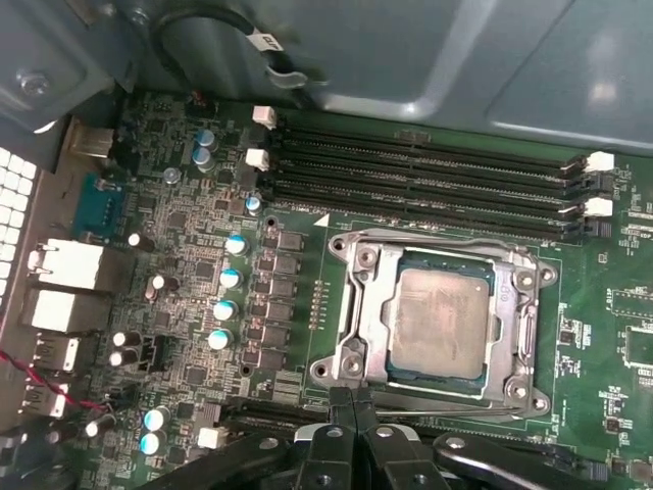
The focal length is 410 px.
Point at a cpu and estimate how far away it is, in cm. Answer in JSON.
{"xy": [440, 323], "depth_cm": 17.1}
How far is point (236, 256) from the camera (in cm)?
18.2
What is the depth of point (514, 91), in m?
0.159
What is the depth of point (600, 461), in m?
0.169
